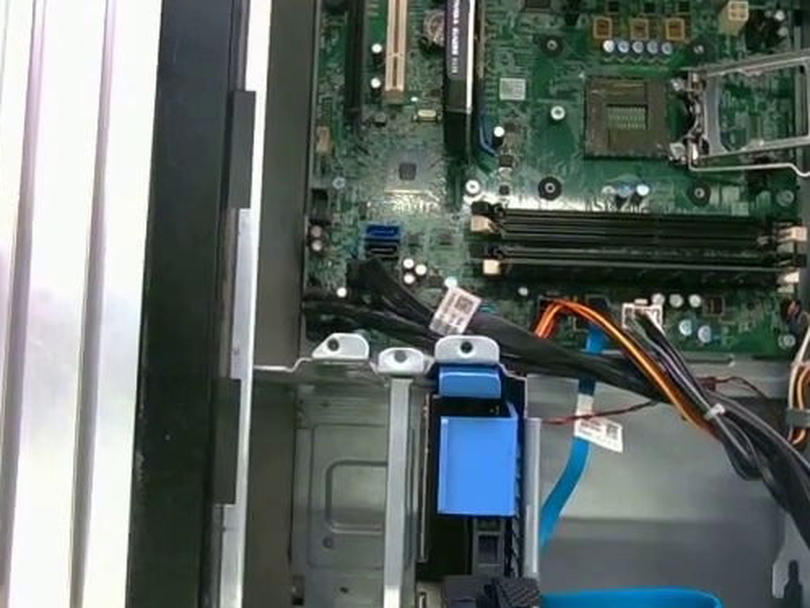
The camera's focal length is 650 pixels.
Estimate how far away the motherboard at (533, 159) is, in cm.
32.3
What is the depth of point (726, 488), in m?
0.33
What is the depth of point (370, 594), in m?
0.32
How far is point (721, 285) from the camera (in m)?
0.31
